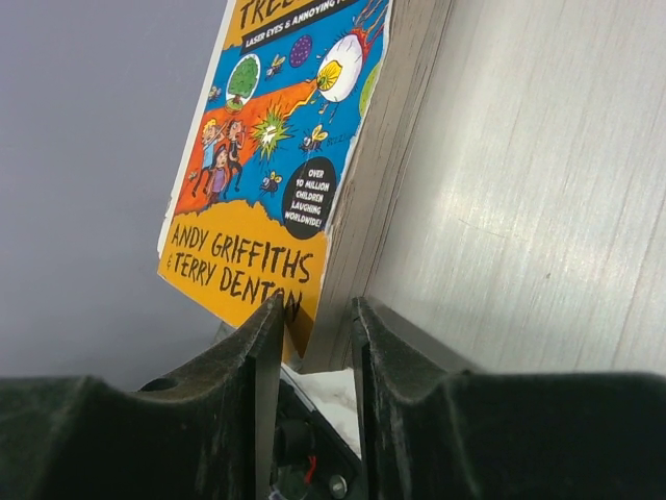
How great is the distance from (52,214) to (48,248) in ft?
0.163

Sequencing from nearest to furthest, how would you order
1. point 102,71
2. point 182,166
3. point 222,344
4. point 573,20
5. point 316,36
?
point 222,344
point 573,20
point 316,36
point 182,166
point 102,71

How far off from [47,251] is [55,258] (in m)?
0.015

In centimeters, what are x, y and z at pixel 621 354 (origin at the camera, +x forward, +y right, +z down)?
(10.0, 7.1, 2.5)

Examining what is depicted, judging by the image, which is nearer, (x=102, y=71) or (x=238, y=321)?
(x=238, y=321)

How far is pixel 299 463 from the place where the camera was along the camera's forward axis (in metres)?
0.579

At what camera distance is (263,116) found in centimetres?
18.1

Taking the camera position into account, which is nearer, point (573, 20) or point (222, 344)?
point (222, 344)

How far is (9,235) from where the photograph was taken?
502 millimetres

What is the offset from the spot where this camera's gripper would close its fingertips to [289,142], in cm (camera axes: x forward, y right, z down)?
(1.5, -1.3, -6.4)

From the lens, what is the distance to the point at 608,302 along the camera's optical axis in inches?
4.08

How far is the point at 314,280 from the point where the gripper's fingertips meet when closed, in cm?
1.3

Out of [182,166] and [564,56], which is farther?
[182,166]

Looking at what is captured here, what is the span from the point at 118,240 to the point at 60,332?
0.540ft

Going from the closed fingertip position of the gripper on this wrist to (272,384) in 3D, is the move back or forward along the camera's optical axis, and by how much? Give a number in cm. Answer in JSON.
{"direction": "back", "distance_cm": 2.8}

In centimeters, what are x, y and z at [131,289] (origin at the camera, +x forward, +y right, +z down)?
(63.9, -32.3, 5.7)

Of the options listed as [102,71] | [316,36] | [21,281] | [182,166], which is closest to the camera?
[316,36]

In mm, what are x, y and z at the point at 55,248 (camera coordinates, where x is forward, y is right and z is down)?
(542, -377, -6)

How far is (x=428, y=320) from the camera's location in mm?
136

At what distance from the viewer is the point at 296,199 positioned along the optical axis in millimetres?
155

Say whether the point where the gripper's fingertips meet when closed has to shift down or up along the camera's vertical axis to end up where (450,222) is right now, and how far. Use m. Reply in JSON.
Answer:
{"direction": "up", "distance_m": 0.030}

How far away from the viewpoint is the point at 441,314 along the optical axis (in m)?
0.133

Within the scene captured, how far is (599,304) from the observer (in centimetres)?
10.5

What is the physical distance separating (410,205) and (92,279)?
1.940 feet

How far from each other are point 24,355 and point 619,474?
0.735 m

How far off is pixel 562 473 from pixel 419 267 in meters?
0.114

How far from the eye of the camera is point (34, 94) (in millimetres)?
455
